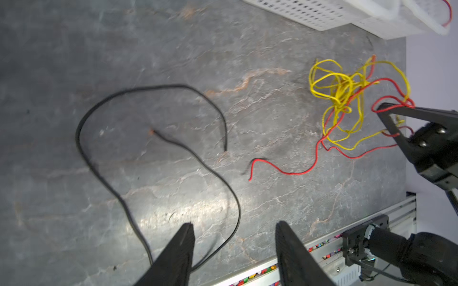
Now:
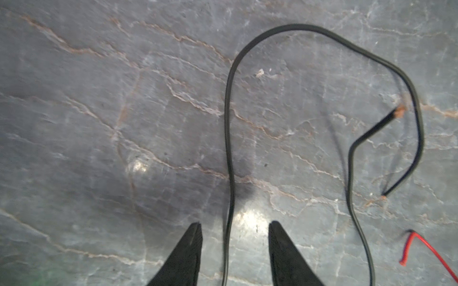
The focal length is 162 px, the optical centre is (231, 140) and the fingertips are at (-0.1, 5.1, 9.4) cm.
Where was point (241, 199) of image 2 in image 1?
[133, 205]
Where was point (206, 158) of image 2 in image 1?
[94, 197]
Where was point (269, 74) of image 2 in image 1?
[108, 130]
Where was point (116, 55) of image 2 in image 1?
out of view
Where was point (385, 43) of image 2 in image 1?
[174, 74]
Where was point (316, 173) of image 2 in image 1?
[175, 163]
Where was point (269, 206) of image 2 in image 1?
[155, 198]
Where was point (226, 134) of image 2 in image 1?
[99, 177]
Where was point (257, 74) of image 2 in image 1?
[100, 134]
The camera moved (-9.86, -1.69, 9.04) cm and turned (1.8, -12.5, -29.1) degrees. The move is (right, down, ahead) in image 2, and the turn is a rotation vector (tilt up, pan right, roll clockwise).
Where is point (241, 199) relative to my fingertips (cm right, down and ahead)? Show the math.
In image 1: (133, 205)
Lens distortion: small
Without the rotation = (133, 205) rotated by (-1.8, 12.5, 29.1) degrees = (157, 161)
Parallax in x = 157 − 241 = -84 px
Pixels from centre = 157 − 231 = -74 px
Depth = (focal length × move right − pixels from centre × move ahead) ÷ parallax = (162 × (-9.86) − (-74) × 9.04) ÷ (-84) = (-1597.32 − (-668.96)) ÷ (-84) = -928.36 ÷ (-84) = 11.1 cm
Right of the camera ≈ 0.6 cm
Down from the camera ≈ 3.8 cm
Offset = (right, down, depth) − fingertips = (0.6, 3.8, 11.1) − (-0.1, 5.1, 9.4) = (0.7, -1.3, 1.7) cm
Would the fingertips close on that exact spot? no
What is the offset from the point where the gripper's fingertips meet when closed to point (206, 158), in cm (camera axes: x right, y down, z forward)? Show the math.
In image 1: (94, 197)
Lens distortion: small
Without the rotation = (94, 197) rotated by (-1.8, 12.5, 29.1) degrees = (135, 138)
Parallax in x = 135 − 206 = -71 px
Pixels from centre = 135 − 231 = -96 px
Depth = (focal length × move right − pixels from centre × move ahead) ÷ parallax = (162 × (-9.86) − (-96) × 9.04) ÷ (-71) = (-1597.32 − (-867.84)) ÷ (-71) = -729.48 ÷ (-71) = 10.3 cm
Right of the camera = (x − centre x) × depth ÷ focal length = (206 − 231) × 10.3 ÷ 162 = -1.6 cm
Down from the camera = (y − centre y) × depth ÷ focal length = (158 − 140) × 10.3 ÷ 162 = 1.1 cm
Offset = (right, down, depth) − fingertips = (-1.6, 1.1, 10.3) − (-0.1, 5.1, 9.4) = (-1.5, -4.0, 0.9) cm
Would the fingertips close on that exact spot? no
